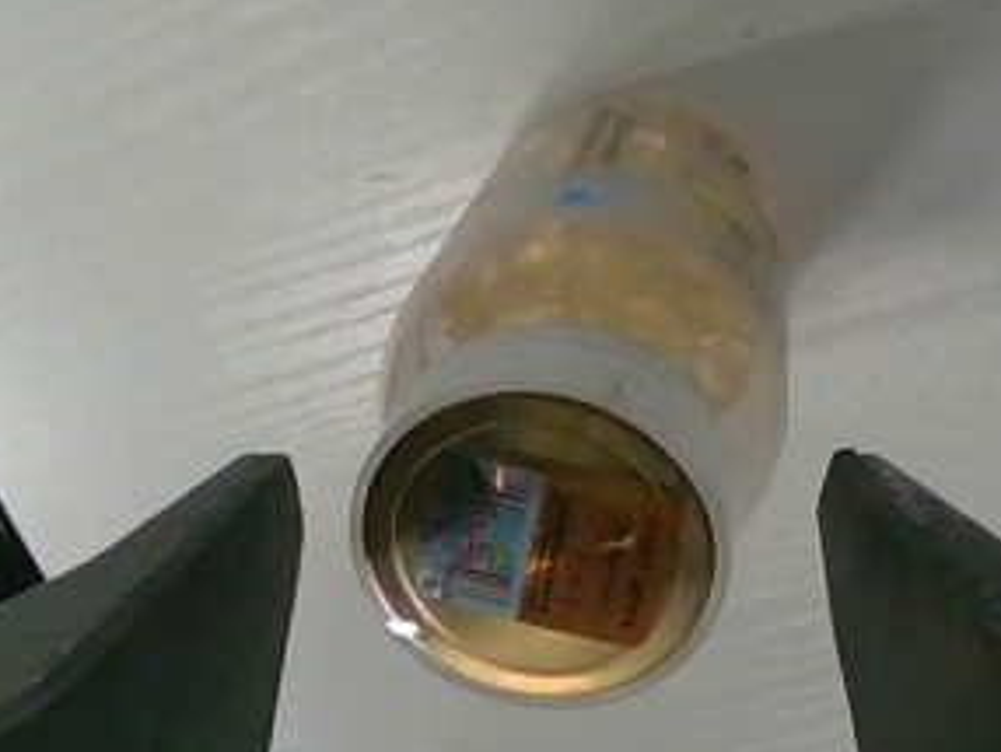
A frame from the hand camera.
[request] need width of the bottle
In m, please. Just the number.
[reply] 0.047
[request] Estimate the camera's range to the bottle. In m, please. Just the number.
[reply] 0.136
